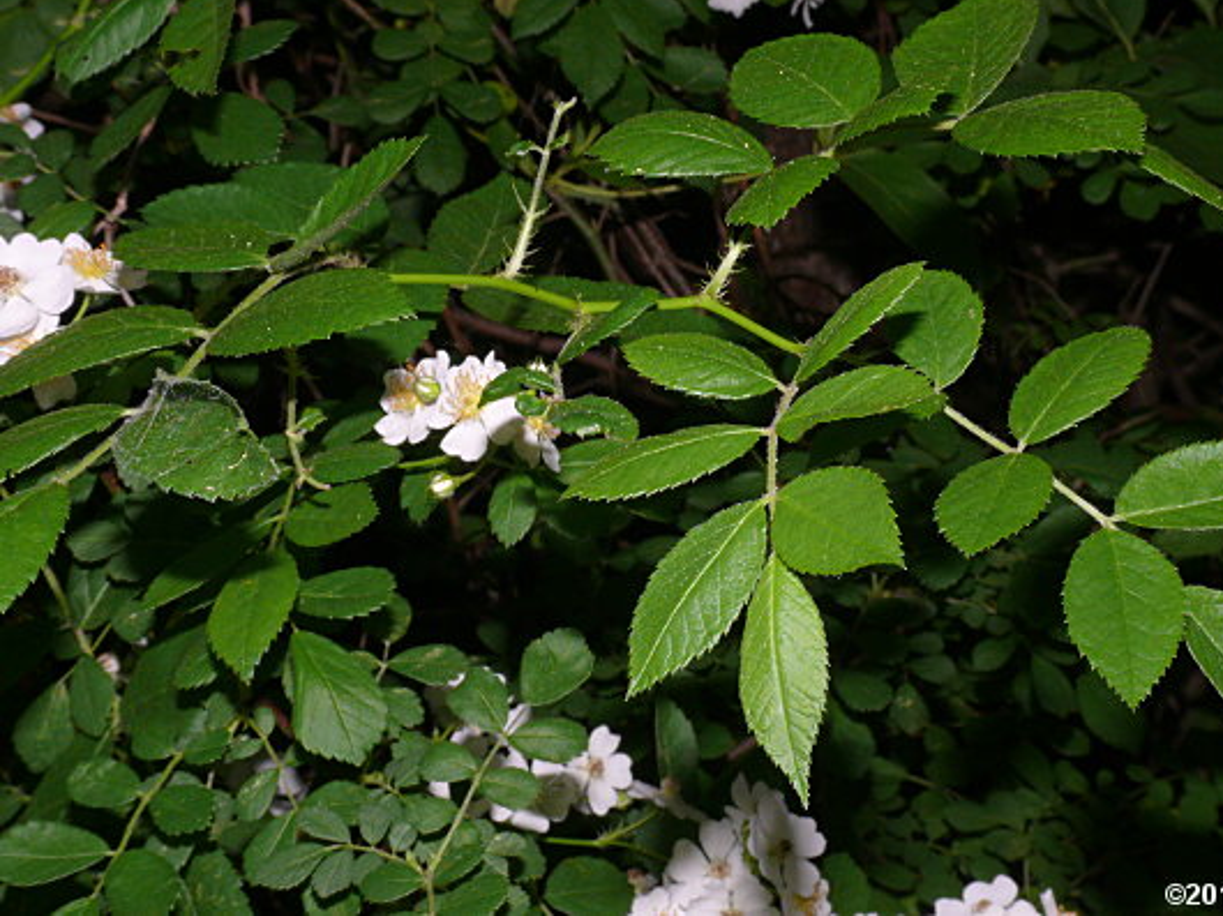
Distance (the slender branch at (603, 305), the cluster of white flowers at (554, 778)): 140mm
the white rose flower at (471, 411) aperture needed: 20mm
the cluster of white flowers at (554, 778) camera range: 405mm
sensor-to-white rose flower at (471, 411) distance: 332mm
